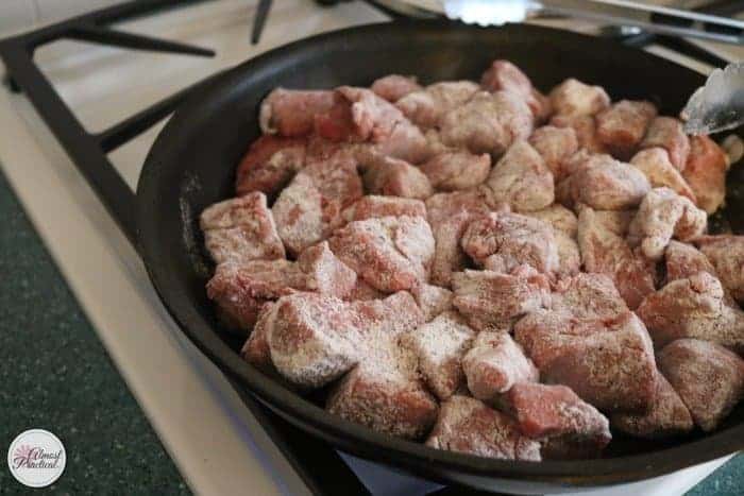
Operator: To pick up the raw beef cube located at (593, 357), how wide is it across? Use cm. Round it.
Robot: Probably around 3 cm.
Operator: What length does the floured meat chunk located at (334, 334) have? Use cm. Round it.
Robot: That's around 5 cm.
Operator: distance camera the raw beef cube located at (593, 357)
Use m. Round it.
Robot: Roughly 0.39 m from the viewpoint.
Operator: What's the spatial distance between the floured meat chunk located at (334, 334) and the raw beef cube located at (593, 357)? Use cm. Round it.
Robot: It comes to 9 cm.
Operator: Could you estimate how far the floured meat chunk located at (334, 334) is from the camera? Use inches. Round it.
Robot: Roughly 15 in.
